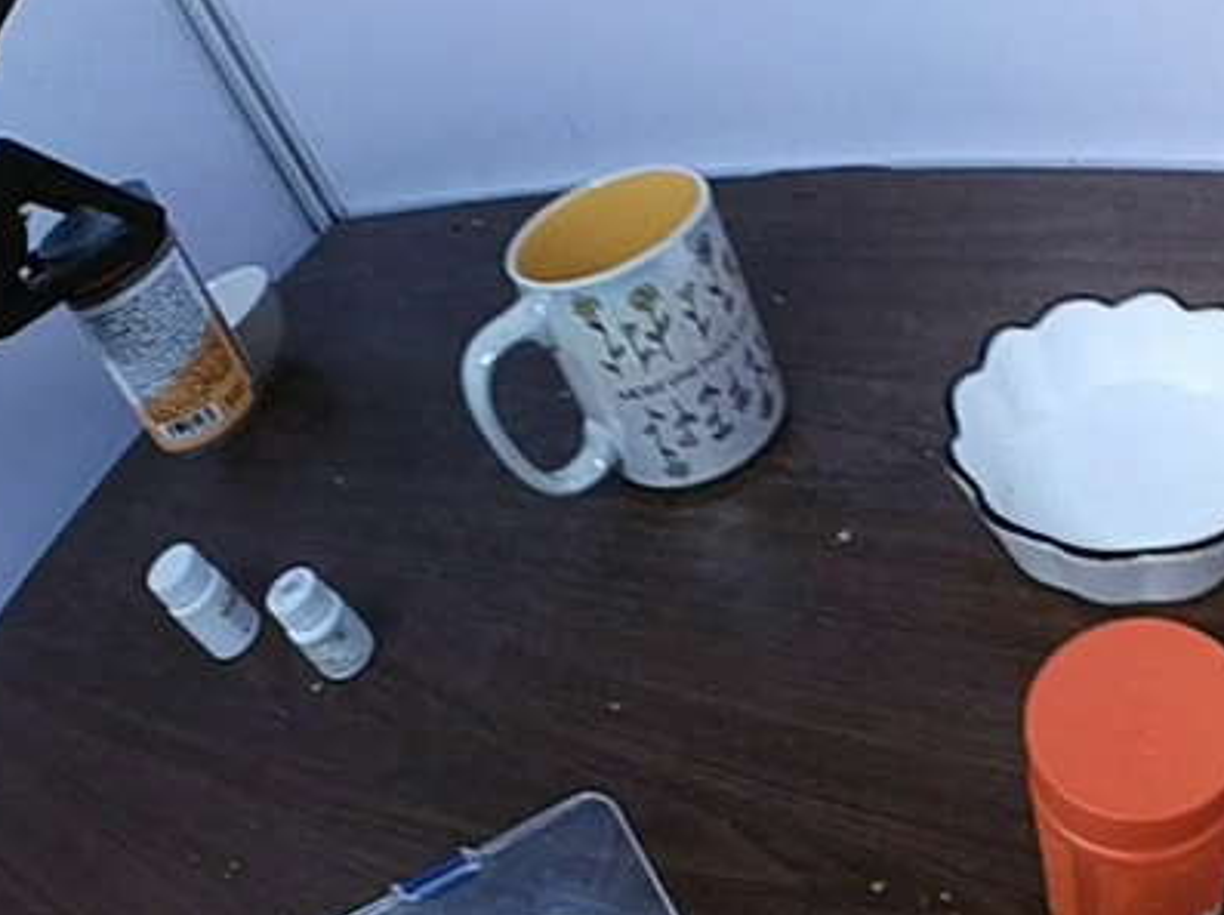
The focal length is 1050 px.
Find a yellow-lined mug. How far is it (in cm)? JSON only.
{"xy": [664, 263], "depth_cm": 38.1}
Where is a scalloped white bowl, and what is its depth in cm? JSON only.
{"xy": [1129, 435], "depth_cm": 39.5}
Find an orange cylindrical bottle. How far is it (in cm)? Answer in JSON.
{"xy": [1145, 710], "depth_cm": 21.3}
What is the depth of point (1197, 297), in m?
0.451
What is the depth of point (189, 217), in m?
0.769
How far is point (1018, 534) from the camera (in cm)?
33.8
